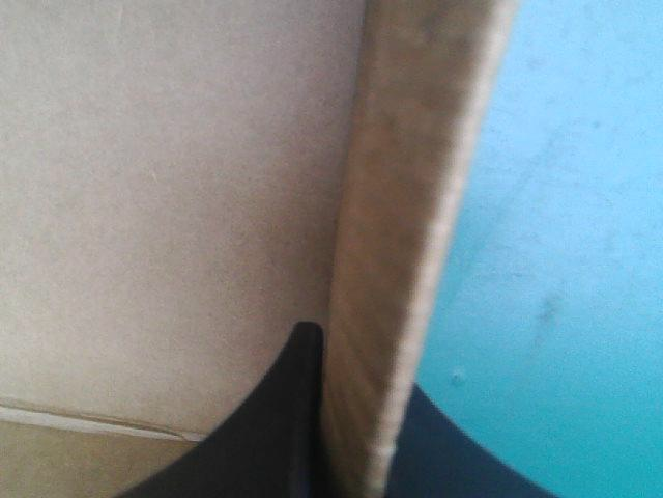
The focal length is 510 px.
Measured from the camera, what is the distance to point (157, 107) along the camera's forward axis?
0.495 ft

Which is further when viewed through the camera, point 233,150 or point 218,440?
point 233,150

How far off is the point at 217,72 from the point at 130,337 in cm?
9.0

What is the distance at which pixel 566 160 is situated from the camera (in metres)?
0.154

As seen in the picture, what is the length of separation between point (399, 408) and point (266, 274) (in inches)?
3.48

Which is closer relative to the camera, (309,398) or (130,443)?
(309,398)

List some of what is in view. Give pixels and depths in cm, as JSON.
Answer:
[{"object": "box", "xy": [156, 187], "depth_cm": 15.7}]

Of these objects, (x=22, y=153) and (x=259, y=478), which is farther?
(x=22, y=153)

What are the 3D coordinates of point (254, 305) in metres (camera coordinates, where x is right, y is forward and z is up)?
(-0.025, 0.167, -0.026)

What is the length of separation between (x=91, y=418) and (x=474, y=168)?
6.00 inches

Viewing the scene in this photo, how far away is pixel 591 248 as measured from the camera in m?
0.161

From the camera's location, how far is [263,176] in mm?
157

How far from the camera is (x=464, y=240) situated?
0.161 meters

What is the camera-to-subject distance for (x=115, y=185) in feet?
0.513

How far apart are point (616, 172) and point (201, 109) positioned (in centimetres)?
12.5

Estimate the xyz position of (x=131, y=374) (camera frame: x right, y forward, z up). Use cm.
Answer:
(-6.6, 17.2, -5.0)

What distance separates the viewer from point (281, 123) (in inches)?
6.01

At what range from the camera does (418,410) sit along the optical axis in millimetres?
83
